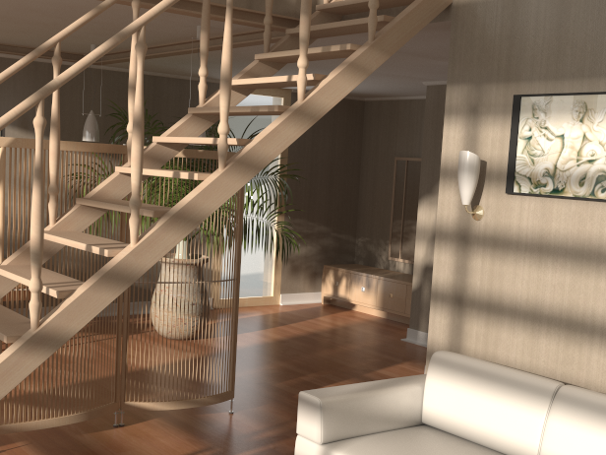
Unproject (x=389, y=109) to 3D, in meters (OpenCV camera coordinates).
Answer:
(0.98, -1.34, 9.99)

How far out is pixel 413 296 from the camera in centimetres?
813

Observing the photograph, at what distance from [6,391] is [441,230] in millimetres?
2414

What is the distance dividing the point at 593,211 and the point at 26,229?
18.4 feet

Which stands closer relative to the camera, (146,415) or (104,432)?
(104,432)

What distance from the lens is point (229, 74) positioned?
3.91 meters

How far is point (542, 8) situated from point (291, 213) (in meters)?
5.82

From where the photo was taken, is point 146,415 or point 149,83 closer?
point 146,415

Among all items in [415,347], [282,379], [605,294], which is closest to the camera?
[605,294]

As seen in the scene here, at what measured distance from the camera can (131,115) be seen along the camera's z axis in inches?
184

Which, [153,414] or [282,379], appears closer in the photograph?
[153,414]

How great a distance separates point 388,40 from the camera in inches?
175

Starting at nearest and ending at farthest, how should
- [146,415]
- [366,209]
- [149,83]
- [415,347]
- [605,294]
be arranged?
[605,294], [146,415], [415,347], [149,83], [366,209]

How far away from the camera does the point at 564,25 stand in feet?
13.5

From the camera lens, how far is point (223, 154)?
12.9 ft

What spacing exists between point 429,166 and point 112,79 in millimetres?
3123

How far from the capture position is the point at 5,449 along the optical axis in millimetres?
4600

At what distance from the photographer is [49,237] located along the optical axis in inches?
166

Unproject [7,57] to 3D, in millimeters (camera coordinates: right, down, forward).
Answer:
(-2609, -1495, 7792)

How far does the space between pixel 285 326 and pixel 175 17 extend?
377 centimetres

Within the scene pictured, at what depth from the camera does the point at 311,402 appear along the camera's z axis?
12.6 ft

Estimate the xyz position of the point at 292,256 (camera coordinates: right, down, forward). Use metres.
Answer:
(-0.12, 0.33, 9.89)

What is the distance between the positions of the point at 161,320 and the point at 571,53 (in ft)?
14.8
